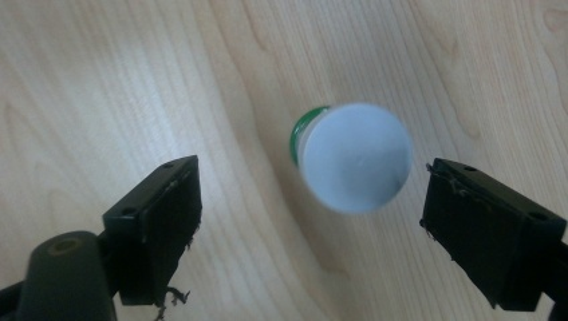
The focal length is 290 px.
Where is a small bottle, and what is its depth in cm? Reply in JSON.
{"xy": [354, 157], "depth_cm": 10.2}
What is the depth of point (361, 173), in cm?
10.3
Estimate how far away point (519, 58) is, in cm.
15.9
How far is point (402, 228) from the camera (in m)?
0.17
